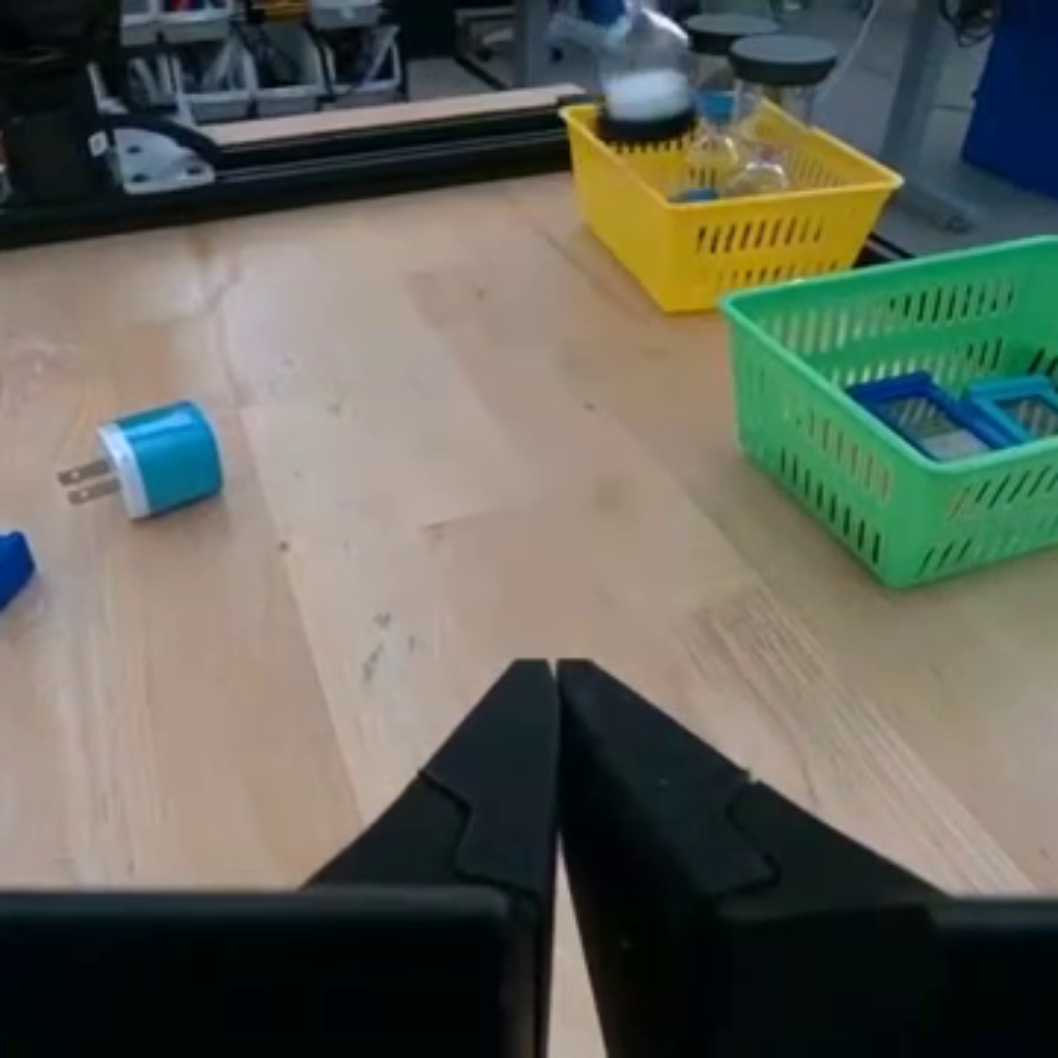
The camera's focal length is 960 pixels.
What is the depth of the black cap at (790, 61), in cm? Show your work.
Actual span ≈ 4.4 cm
Opposite edges: (730, 61), (836, 61)
Apparent span = 836 - 730 = 106 px
Depth = focal length * actual span / apparent span = 960 * 4.4 / 106 = 39.8 cm
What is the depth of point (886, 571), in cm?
28.9
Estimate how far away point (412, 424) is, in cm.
37.4
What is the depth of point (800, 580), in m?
0.299
